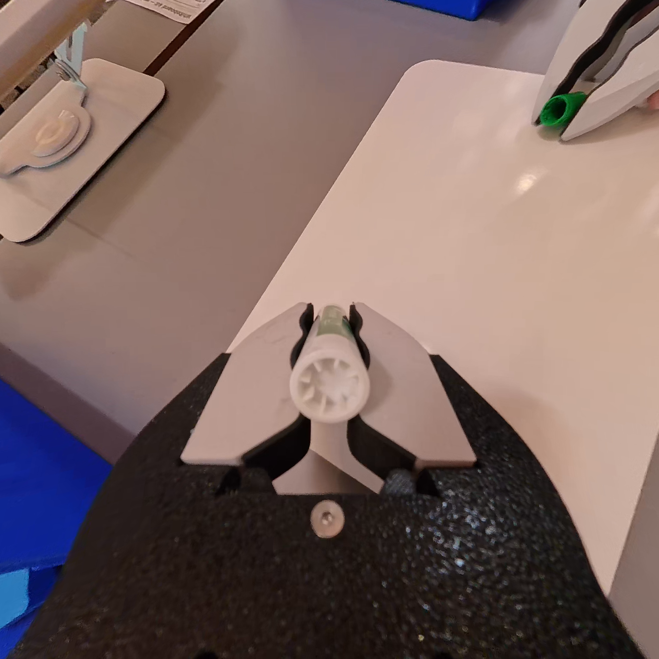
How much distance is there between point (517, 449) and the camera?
65 mm

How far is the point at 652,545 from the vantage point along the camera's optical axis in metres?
0.126

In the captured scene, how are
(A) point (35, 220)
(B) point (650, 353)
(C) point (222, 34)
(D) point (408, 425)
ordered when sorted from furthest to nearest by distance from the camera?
(C) point (222, 34)
(A) point (35, 220)
(B) point (650, 353)
(D) point (408, 425)

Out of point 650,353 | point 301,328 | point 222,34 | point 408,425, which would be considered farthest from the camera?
point 222,34

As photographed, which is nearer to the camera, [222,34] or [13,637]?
[13,637]

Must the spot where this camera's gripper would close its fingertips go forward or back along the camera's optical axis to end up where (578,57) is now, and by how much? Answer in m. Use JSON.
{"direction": "forward", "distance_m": 0.029}

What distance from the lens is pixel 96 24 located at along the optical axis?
0.370 m

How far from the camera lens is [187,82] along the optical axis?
0.298 meters

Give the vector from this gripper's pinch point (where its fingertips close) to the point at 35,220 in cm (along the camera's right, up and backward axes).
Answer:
(-28.7, 9.6, -12.7)

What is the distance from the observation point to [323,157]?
23.2 cm

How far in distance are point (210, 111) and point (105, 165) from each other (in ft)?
0.397

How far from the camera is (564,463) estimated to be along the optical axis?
0.462 ft

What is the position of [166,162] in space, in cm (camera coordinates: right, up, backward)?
(-15.7, 16.1, -26.6)

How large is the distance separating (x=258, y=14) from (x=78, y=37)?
0.183 m

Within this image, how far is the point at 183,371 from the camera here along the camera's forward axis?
197 mm

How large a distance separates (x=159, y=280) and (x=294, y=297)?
0.118 metres

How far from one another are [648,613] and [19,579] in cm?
31.0

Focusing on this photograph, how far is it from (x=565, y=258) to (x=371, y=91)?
0.212m

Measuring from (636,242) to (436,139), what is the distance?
0.148m

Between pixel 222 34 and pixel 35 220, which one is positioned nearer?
pixel 35 220

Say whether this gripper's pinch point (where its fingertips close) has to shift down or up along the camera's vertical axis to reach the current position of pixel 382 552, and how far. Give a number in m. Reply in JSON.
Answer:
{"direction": "down", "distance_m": 0.047}

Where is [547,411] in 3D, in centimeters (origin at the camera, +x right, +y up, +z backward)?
(11.7, -4.4, -14.9)

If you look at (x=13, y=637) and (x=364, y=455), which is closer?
(x=364, y=455)

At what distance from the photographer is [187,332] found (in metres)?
0.206

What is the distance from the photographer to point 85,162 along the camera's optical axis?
28.2 cm

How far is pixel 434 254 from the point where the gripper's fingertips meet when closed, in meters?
0.093

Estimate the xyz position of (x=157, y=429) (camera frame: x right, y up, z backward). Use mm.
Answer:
(-43, -25, -69)
